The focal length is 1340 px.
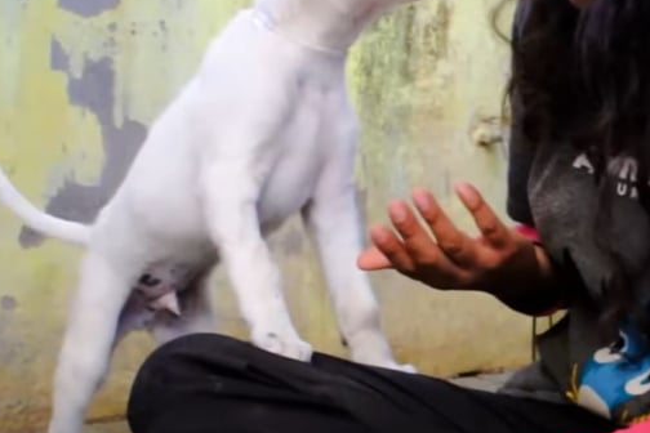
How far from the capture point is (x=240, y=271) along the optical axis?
127 centimetres

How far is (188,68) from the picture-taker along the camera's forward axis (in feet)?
5.71

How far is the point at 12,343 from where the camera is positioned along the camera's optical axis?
5.69ft

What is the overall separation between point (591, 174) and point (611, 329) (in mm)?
111

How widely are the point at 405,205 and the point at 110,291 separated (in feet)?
1.83

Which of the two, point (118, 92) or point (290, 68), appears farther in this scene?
point (118, 92)

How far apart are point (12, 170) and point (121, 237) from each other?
0.33m

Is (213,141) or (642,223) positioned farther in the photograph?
(213,141)

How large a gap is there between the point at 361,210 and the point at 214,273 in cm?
46

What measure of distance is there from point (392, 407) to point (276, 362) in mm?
90

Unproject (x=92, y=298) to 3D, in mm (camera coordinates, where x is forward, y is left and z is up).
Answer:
(1442, 244, -85)

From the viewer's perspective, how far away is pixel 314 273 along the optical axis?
171cm

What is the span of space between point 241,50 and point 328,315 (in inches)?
21.1

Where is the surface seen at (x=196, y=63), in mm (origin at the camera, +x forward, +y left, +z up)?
(1740, 165, 197)

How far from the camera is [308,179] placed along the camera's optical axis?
52.5 inches

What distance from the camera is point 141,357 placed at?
5.49 feet

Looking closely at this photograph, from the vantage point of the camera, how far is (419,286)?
6.51ft

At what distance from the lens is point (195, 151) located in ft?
4.47

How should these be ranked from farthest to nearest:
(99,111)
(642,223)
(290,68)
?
(99,111) → (290,68) → (642,223)

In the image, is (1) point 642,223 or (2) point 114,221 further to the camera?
(2) point 114,221

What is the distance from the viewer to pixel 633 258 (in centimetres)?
90

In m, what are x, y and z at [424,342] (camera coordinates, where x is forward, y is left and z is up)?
(2.01, -0.15, -0.19)

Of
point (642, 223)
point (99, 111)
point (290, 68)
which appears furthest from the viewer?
point (99, 111)
